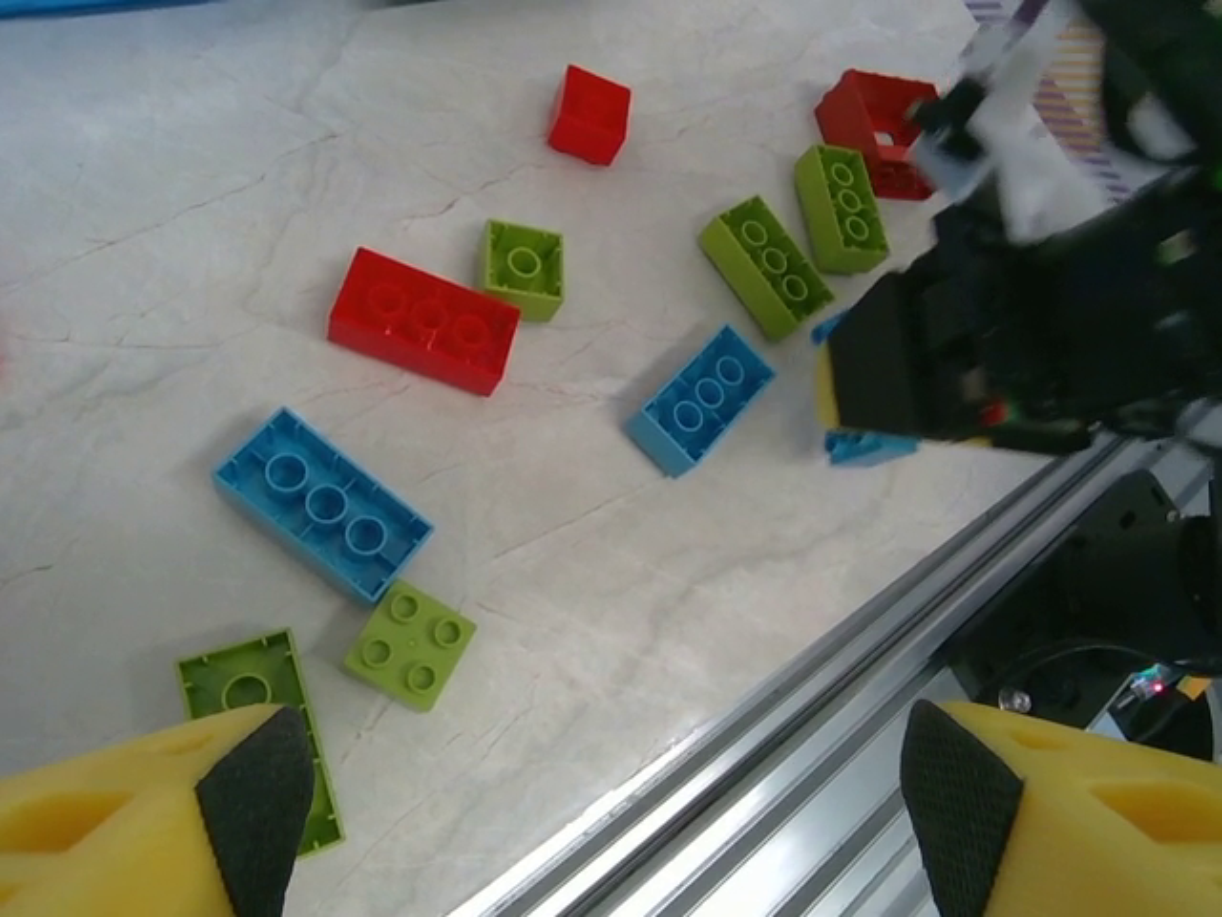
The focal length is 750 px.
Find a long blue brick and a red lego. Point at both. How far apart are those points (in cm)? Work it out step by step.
Long blue brick: pixel (325, 507), depth ≈ 24.2 cm
Red lego: pixel (396, 314), depth ≈ 27.0 cm
Offset in the image plane ≈ 7.0 cm
Depth offset = 27.0 − 24.2 = 2.8 cm
Straight-line distance = √(offset in the image plane² + depth offset²) = √(7.0² + 2.8²) = 7.5 cm
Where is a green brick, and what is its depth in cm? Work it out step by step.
Position in the image: (749, 247)
Edges: (724, 212), (803, 319)
Size in the image = √((803 − 724)² + (319 − 212)²) = 133 px
True size ≈ 6.2 cm
Depth = focal length × true size ÷ size in the image = 750 × 6.2 ÷ 133 = 35.0 cm
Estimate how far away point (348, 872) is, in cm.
22.8
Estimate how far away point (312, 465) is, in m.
0.245
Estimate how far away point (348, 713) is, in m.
0.242
